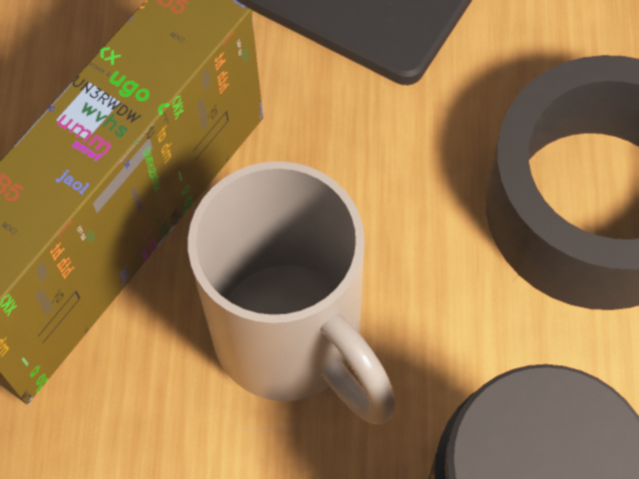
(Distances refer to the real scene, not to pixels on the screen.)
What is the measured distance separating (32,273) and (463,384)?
191 millimetres

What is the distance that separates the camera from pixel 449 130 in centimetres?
58.9

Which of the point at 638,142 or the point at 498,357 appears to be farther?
the point at 638,142

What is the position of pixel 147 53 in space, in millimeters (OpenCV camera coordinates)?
(-69, -75, 501)

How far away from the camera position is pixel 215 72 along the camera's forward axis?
51.3 cm

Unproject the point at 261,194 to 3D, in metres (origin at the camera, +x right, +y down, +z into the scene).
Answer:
(-0.023, -0.018, 0.489)

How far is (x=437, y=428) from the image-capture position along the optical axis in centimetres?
53.1

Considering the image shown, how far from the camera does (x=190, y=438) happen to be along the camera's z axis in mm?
531

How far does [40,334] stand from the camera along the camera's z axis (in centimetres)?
50.7

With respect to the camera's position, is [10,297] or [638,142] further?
[638,142]

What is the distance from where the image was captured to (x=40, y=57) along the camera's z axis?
0.609 meters

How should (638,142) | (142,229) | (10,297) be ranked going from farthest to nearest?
(638,142) → (142,229) → (10,297)

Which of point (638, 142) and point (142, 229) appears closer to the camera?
point (142, 229)

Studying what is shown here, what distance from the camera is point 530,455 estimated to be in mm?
406

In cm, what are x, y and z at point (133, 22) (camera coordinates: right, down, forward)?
(-7.6, -8.9, 50.7)

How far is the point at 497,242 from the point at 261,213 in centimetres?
11.9

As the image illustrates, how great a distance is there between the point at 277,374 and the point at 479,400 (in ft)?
0.373

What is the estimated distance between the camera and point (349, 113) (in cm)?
59.4

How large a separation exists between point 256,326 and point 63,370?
0.427ft

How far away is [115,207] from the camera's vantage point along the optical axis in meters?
0.501

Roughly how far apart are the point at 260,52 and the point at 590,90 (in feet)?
0.532

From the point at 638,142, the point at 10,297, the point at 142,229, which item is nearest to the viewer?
the point at 10,297

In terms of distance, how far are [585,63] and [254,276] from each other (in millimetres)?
174
